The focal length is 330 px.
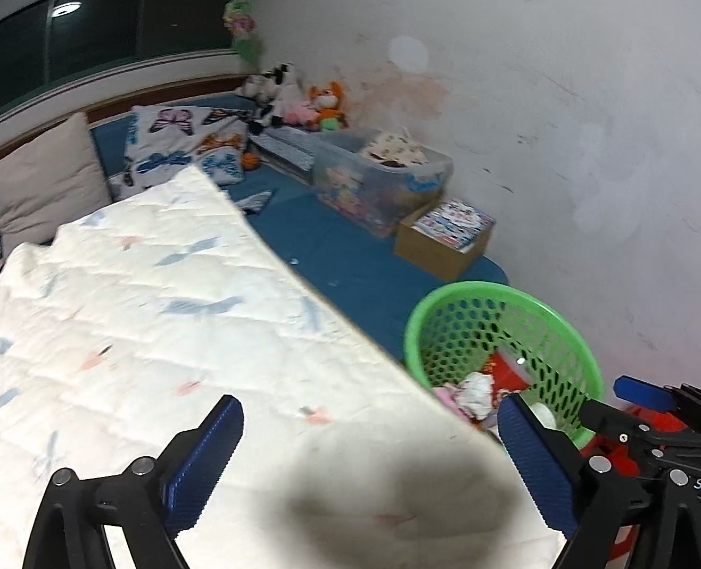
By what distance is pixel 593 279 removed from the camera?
2.480 feet

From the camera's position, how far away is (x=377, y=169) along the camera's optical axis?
90.2cm

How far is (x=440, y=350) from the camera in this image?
1.572ft

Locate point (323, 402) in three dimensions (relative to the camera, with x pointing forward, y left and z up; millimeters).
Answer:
(242, 21, -91)

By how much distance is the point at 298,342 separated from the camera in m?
0.286

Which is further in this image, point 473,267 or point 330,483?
point 473,267

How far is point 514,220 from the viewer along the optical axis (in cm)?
91.2

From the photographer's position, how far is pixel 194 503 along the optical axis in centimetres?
6.5

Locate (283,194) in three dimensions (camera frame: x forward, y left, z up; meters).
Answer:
(1.226, 0.260, 0.352)

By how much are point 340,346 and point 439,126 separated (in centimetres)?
97.6

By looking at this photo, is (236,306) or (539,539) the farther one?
(236,306)

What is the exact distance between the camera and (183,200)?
0.460 meters

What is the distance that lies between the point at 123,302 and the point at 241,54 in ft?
6.937

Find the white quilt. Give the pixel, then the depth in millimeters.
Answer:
(156, 318), 287 millimeters

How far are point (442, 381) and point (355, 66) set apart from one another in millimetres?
1260

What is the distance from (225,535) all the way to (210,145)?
4.930 ft

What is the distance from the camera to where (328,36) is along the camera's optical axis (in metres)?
1.186

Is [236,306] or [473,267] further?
[473,267]
